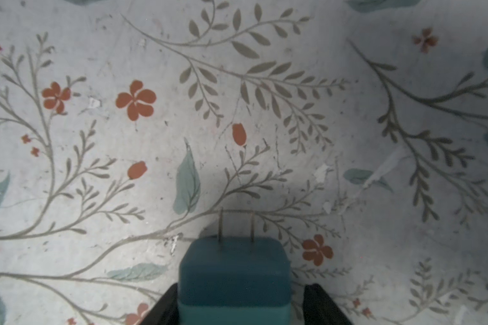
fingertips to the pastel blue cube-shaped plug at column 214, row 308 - 2.9 centimetres
